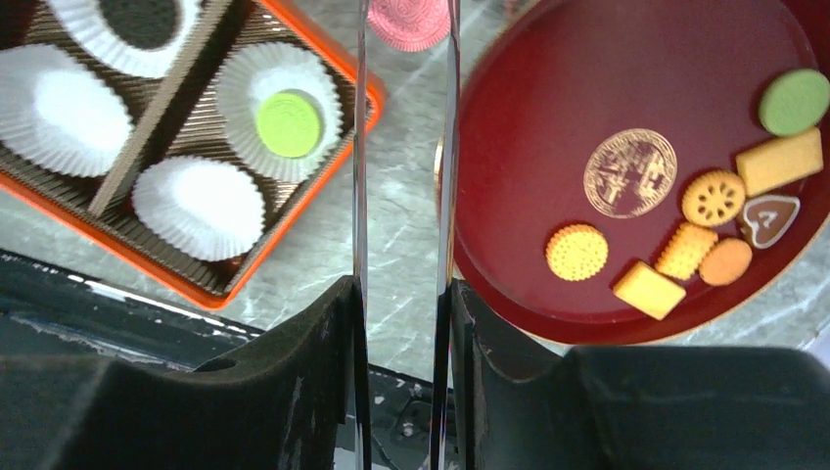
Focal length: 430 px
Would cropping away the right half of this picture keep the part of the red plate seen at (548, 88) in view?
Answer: No.
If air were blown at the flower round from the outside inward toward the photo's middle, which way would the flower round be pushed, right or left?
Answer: Left.
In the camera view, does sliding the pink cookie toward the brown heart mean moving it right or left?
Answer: Right.
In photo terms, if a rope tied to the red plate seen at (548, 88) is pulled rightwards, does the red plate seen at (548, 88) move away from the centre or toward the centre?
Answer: Away from the centre.
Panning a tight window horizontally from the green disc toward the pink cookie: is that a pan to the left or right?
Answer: Left.
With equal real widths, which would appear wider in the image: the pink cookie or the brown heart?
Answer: The pink cookie.
